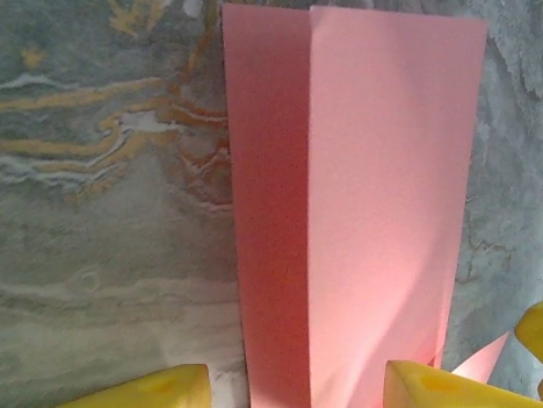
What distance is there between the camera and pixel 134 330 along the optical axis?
0.271 ft

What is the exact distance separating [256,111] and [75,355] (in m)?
0.053

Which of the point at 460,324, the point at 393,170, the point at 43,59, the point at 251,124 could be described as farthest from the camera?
the point at 460,324

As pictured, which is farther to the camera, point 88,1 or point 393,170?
point 393,170

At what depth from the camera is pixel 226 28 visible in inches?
3.26

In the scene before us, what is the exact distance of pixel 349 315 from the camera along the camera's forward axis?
0.116 metres

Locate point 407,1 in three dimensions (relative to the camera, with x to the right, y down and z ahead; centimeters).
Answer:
(3.7, -5.5, 12.3)

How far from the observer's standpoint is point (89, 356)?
77 mm

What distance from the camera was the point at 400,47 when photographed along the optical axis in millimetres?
110

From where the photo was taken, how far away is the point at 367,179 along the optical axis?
0.108m

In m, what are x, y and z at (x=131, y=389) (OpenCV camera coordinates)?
(-0.024, 0.031, 0.077)

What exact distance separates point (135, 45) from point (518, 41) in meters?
0.169

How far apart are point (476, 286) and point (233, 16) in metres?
0.173

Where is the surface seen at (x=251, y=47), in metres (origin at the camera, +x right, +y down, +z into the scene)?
(-0.004, -0.029, 0.084)

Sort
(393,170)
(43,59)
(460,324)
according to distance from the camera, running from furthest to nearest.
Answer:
(460,324) > (393,170) > (43,59)

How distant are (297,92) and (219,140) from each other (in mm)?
17

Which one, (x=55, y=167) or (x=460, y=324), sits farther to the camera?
(x=460, y=324)

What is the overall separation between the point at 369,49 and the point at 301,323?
62 millimetres

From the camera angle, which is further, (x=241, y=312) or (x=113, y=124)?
(x=241, y=312)

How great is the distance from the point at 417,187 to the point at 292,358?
6.2 centimetres

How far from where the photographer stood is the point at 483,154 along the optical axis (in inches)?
7.04

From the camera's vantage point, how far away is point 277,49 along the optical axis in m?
0.084

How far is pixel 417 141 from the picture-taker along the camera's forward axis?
12.6 cm
